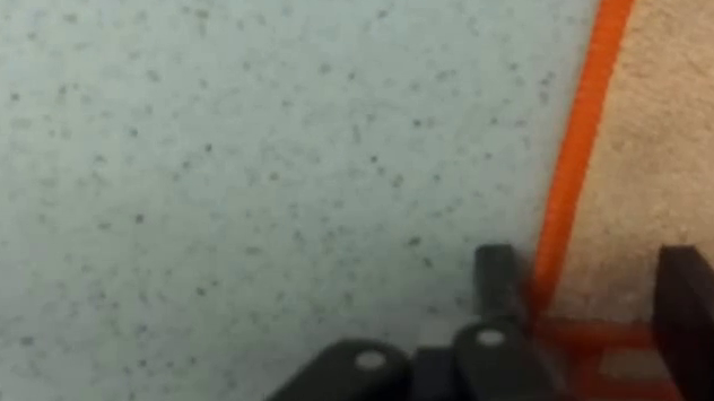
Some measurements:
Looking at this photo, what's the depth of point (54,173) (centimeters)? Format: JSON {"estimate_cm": 16.4}
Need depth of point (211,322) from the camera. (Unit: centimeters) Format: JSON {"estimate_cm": 17.2}
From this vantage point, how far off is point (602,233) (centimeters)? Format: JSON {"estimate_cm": 16.6}
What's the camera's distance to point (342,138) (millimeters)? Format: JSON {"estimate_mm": 162}
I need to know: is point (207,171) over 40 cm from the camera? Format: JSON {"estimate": false}
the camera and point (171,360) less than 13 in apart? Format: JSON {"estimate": true}
